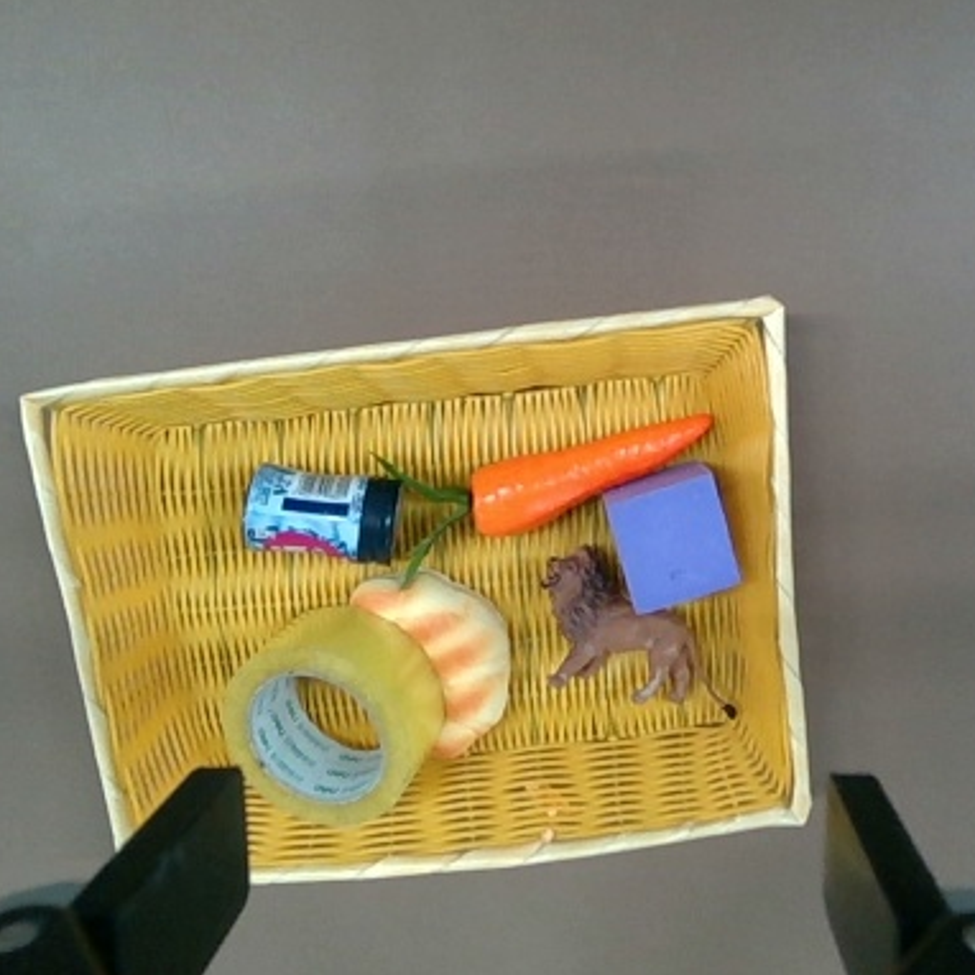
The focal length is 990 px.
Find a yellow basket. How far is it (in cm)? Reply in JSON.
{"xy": [141, 460], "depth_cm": 55.7}
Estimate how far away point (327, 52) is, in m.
0.535
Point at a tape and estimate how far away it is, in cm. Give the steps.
Position in the image: (312, 777)
Opposite edges: (260, 793), (411, 642)
Apparent span = √((411 − 260)² + (793 − 642)²) = 214 px
Physical span ≈ 12.2 cm
Depth = focal length × physical span ÷ apparent span = 990 × 12.2 ÷ 214 = 56.4 cm
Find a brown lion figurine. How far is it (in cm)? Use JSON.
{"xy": [601, 626], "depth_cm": 55.3}
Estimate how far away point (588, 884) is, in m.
0.613
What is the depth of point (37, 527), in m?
0.571
